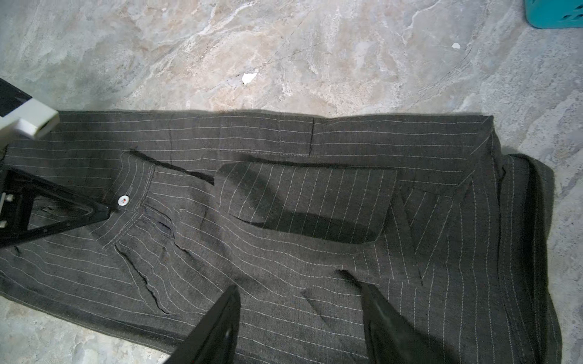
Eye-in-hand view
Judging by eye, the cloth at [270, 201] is two hundred fourteen millimetres from the camera.
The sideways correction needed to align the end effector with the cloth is twenty-eight millimetres to the left.
